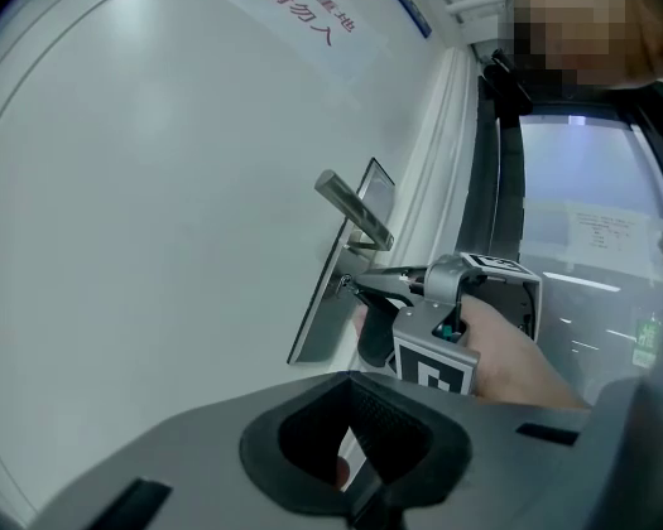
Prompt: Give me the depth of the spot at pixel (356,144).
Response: around 26.1 cm

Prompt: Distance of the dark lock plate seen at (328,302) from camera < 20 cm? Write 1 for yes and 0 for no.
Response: 0

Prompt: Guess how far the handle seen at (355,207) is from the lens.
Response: around 18.7 cm

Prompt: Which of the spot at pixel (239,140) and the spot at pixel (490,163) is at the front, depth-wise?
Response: the spot at pixel (239,140)

